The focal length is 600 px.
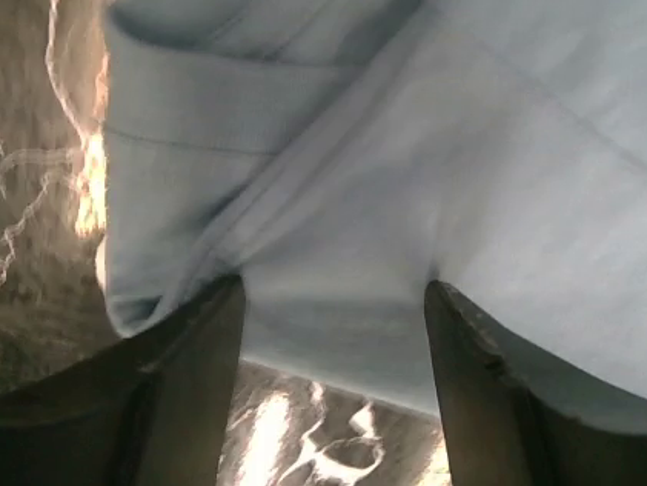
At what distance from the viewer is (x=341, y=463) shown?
185 mm

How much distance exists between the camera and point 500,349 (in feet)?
0.33

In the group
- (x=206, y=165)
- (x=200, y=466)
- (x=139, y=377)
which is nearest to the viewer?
(x=139, y=377)

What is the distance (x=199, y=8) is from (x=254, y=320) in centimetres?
7.6

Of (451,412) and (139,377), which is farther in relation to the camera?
(451,412)

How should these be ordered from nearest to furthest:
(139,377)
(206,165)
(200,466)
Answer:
1. (139,377)
2. (200,466)
3. (206,165)

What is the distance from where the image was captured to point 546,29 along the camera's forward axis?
12.4 centimetres

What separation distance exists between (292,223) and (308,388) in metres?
0.05

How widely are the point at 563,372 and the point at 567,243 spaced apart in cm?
6.4

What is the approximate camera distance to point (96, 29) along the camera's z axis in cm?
12.4

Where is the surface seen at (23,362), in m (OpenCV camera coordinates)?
(-0.079, 0.031, 0.161)

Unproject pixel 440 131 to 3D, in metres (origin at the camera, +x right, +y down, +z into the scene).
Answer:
(0.026, -0.025, 0.134)

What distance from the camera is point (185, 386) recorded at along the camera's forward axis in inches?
4.00

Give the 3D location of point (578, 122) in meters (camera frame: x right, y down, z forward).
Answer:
(0.058, -0.028, 0.134)

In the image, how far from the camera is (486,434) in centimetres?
9.6

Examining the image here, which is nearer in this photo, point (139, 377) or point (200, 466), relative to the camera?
point (139, 377)

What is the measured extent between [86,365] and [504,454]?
2.51 inches

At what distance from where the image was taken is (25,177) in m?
0.14

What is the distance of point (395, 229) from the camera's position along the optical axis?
14.4 centimetres

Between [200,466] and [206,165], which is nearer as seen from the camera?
[200,466]

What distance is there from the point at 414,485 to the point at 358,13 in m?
0.14

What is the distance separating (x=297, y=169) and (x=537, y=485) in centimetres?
8.5

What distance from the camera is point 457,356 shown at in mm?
121
